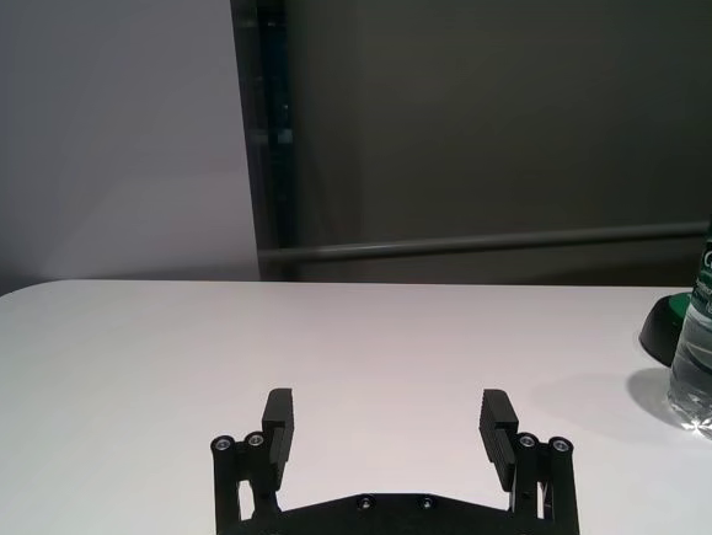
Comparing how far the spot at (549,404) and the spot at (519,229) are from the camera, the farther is the spot at (519,229).
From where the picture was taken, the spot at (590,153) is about 87.6 cm away.
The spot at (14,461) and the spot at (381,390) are 20.7 cm apart.
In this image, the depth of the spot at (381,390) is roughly 30.6 cm.
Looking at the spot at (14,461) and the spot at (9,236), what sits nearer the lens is the spot at (14,461).
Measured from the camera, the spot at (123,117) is 45.0 cm away.
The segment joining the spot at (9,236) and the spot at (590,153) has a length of 89.0 cm.
